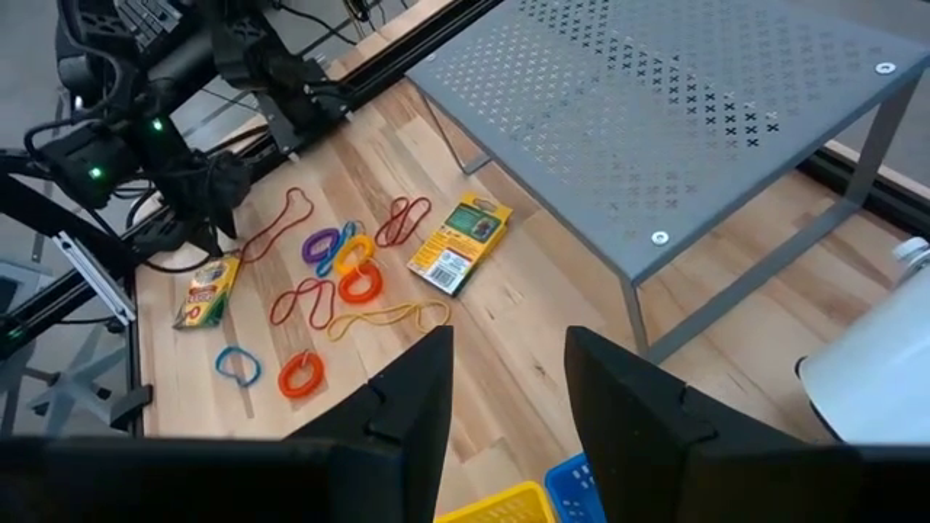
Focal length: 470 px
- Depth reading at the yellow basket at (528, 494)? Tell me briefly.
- Roughly 324 mm from the viewpoint.
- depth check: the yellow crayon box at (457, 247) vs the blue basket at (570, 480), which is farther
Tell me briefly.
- The yellow crayon box is the farther one.
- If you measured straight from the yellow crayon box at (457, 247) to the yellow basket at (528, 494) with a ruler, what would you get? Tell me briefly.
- I'd say 265 mm.
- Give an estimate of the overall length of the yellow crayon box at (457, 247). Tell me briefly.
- 115 mm or so.
